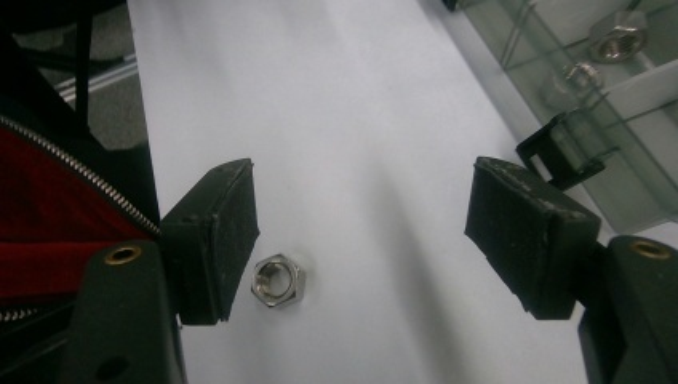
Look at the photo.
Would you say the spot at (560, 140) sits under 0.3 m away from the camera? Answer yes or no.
yes
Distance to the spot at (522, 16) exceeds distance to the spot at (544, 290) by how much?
0.072 m.
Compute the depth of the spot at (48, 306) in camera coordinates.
The depth is 0.158 m.
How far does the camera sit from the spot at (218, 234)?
Somewhere near 0.073 m.
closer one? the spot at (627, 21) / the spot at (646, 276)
The spot at (646, 276), it seems.
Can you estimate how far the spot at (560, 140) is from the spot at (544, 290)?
Roughly 0.089 m.
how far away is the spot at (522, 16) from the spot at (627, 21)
Estimated: 0.053 m.
